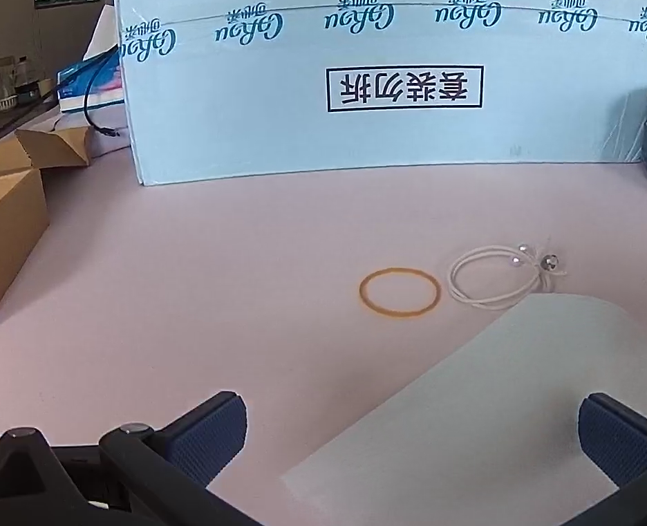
* **depth at the point at (297, 200):** 39.0 cm
* **camera-to-point at (202, 450) distance:** 11.7 cm
* **est. distance the point at (21, 464) to the point at (202, 450):** 4.5 cm
